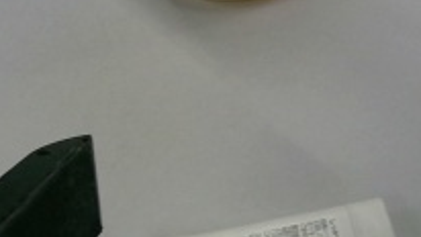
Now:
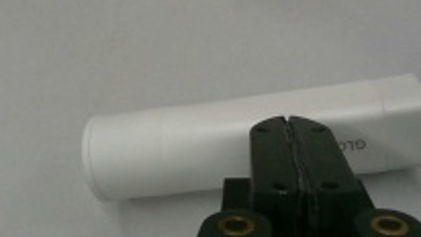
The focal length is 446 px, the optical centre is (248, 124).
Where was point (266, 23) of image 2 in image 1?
[245, 91]
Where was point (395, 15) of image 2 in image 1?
[346, 78]
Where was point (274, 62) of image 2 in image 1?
[254, 122]
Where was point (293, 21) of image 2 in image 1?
[266, 88]
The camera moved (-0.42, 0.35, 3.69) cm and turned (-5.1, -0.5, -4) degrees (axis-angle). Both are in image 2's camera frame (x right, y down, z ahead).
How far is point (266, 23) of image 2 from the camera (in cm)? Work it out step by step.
In image 1: (245, 91)
Lens distortion: small
Without the rotation = (245, 91) rotated by (5.1, 0.5, 4) degrees = (253, 51)
Disparity in y = 51 − 23 = 28 px
Pixels from centre = 51 − 124 = -73 px
Depth = (focal length × move down − pixels from centre × move ahead) / disparity = (446 × 0.35 − (-73) × 3.69) / 28 = (156.1 − (-269.37)) / 28 = 425.47 / 28 = 15.2 cm
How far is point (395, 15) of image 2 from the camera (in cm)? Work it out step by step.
In image 1: (346, 78)
Lens distortion: small
Without the rotation = (346, 78) rotated by (5.1, 0.5, 4) degrees = (356, 45)
Disparity in x = 356 − 395 = -39 px
Pixels from centre = 356 − 248 = 108 px
Depth = (focal length × move right − pixels from centre × move ahead) / disparity = (446 × (-0.42) − 108 × 3.69) / (-39) = (-187.32 − 398.52) / (-39) = -585.84 / (-39) = 15.0 cm
